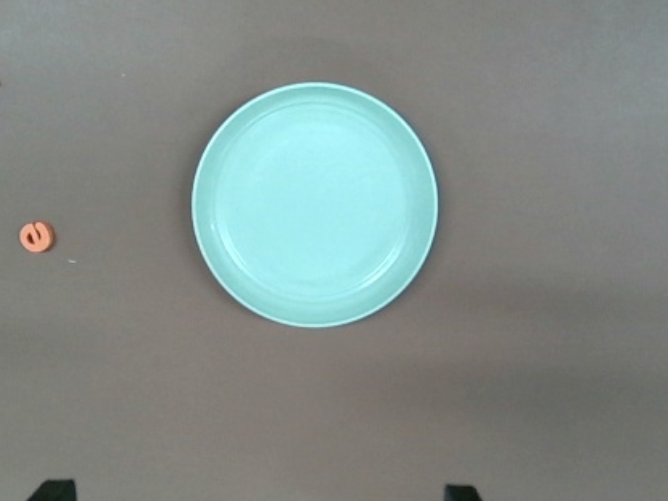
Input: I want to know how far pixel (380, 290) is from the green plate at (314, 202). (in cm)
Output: Around 9.3 cm.
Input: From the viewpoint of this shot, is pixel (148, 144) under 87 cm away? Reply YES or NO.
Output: YES.
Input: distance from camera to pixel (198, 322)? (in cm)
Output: Around 54.4 cm.
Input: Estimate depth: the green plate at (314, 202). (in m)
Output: Around 0.523 m.
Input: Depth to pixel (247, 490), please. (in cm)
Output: Around 57.7 cm.
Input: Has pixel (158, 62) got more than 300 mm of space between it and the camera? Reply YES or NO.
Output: YES.
